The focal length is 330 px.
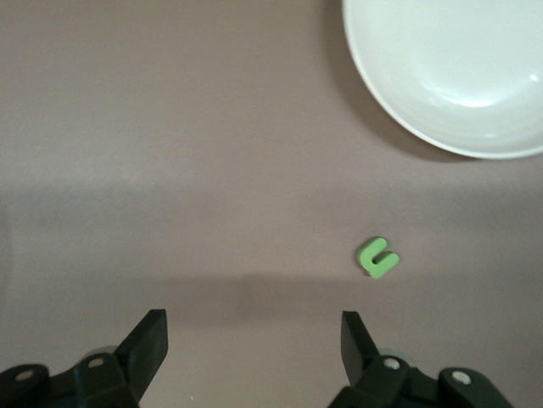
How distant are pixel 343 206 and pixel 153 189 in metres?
0.14

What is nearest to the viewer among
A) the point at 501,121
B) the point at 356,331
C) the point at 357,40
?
the point at 356,331

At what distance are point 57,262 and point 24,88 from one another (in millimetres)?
127

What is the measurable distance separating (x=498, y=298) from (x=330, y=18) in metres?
0.24

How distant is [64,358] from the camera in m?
0.25

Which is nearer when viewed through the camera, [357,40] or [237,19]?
[357,40]

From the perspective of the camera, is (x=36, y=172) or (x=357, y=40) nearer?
(x=357, y=40)

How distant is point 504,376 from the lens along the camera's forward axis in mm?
247

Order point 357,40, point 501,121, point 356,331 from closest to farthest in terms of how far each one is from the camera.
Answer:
point 356,331 → point 357,40 → point 501,121

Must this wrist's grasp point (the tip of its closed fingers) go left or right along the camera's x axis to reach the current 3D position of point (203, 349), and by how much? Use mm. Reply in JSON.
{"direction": "left", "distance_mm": 43}

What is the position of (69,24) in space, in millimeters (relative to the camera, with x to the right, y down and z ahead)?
(-145, -130, 232)

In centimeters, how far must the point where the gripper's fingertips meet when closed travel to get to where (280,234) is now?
8.9

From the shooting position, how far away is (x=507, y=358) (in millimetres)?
246

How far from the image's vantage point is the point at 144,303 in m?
0.24

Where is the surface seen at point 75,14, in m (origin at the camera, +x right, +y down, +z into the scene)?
(-0.141, -0.137, 0.231)

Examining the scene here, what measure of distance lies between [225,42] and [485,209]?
224 millimetres

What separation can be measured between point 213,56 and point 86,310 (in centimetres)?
20.8

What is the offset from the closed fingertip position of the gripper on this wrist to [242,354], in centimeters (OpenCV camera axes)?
(-1.4, 4.8, 8.2)

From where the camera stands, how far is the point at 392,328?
24.5cm

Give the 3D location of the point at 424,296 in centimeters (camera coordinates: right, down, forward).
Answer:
(11.2, 6.6, 24.3)

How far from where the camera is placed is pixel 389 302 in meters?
0.24

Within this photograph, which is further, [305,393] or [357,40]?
[305,393]

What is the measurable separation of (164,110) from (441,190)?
0.21 m

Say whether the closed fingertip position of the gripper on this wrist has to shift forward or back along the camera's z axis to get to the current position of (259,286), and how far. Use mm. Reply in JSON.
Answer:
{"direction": "forward", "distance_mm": 78}

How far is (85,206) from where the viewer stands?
0.785ft

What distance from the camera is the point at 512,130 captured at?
0.743 feet

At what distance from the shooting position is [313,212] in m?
0.24
